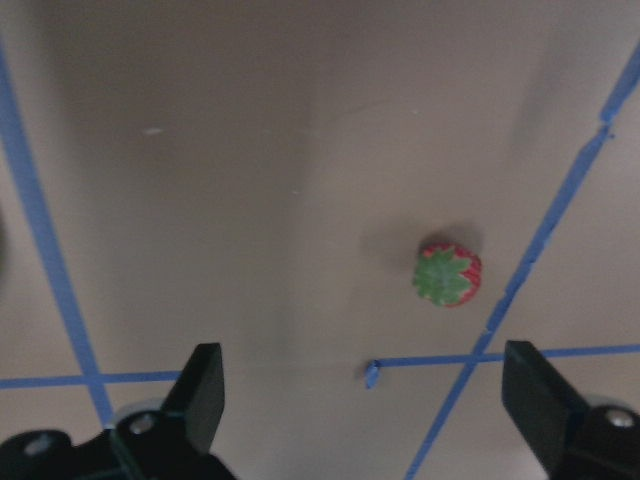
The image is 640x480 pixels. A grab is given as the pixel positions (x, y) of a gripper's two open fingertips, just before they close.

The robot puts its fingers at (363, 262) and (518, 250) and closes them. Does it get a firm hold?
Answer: Yes

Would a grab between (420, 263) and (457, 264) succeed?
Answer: No

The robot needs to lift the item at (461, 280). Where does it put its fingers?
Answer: [[373, 263], [508, 250]]

